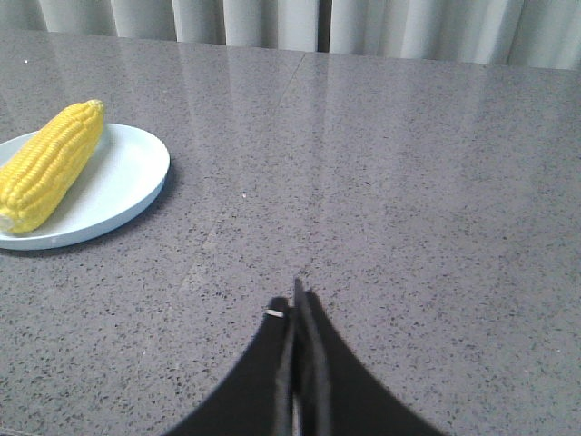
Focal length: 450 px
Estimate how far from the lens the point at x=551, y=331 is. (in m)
0.292 m
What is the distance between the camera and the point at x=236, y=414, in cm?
6.6 cm
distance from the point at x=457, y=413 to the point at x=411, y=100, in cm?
41.7 cm
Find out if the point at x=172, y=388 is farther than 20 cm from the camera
yep
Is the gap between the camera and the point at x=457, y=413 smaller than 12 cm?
nope
